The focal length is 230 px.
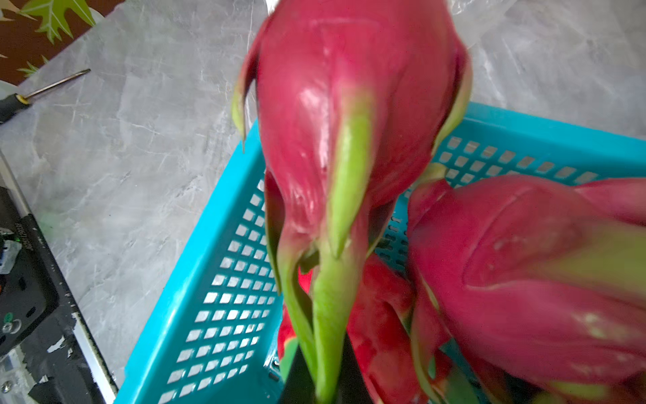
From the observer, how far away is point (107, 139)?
1.013 feet

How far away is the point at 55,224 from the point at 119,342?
0.567 ft

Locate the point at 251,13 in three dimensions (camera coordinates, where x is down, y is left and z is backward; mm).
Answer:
(-268, 108, -346)

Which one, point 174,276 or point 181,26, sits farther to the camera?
point 181,26

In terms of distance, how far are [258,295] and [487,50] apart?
1.180 feet

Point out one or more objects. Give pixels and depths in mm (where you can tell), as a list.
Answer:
- dragon fruit [349, 104]: 51 mm
- teal basket [217, 279]

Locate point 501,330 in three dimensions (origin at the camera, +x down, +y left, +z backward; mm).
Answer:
(49, -73, -92)

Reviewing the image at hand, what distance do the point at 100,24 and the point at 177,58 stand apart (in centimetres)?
19.1

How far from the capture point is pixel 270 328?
20.7 centimetres

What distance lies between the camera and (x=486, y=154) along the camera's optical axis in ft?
0.493

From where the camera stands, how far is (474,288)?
0.306 feet

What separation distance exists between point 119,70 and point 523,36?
56.0 cm

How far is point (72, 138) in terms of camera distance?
0.317m

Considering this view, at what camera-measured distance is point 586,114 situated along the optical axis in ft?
0.773

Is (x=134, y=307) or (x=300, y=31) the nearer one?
(x=300, y=31)

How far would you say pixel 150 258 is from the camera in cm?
25.1

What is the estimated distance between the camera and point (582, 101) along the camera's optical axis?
0.788ft

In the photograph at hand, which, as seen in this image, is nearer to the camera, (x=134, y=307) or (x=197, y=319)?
(x=197, y=319)
